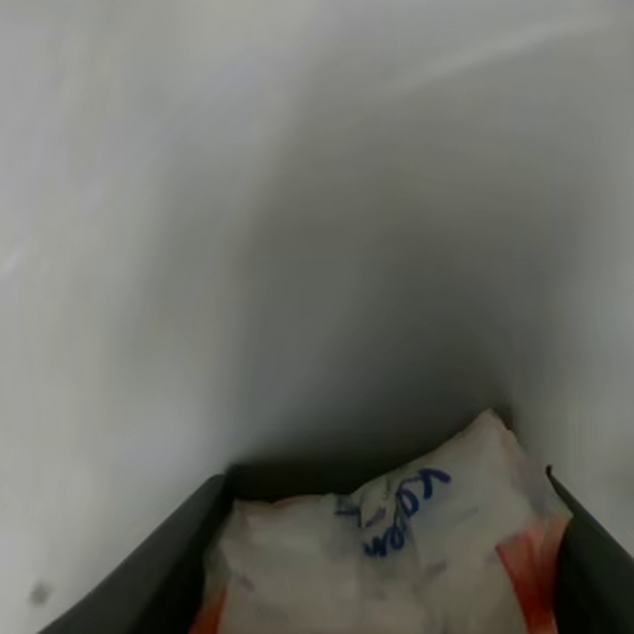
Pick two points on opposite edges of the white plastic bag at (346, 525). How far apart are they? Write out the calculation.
Physical size ≈ 4.1 cm
Edges: (225, 525), (564, 525)
Size in the image = 564 − 225 = 339 px
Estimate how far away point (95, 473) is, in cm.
9.5
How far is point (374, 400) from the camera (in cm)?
9.5
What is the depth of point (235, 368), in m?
0.09
